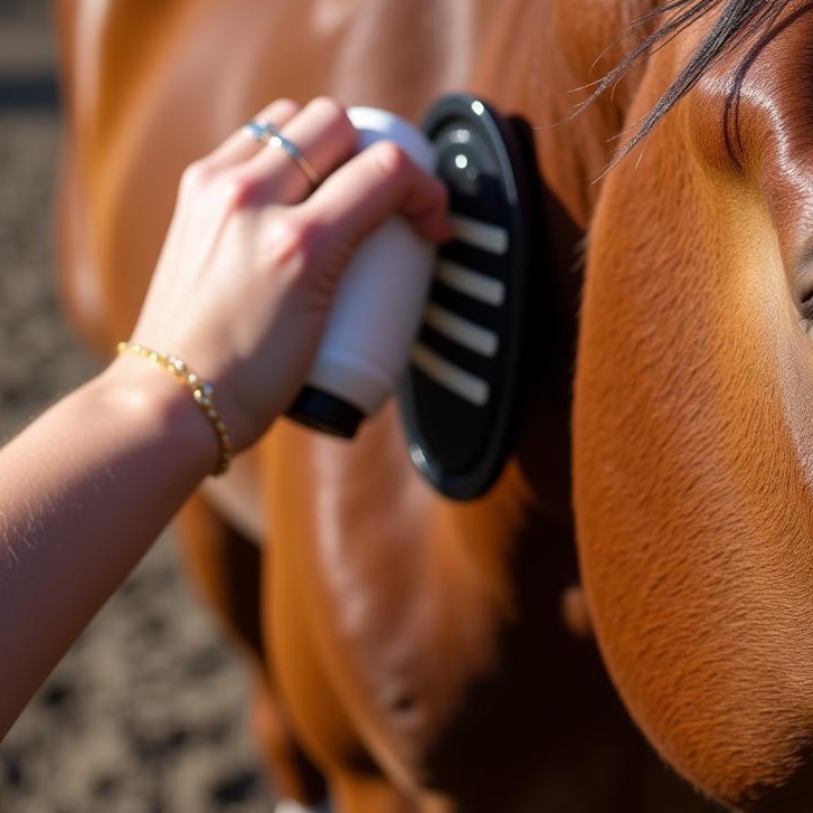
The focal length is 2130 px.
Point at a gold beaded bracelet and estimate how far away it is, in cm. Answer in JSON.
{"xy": [194, 389], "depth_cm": 83.5}
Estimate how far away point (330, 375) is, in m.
0.899
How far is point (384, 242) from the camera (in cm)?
93.3
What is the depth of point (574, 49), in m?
0.931
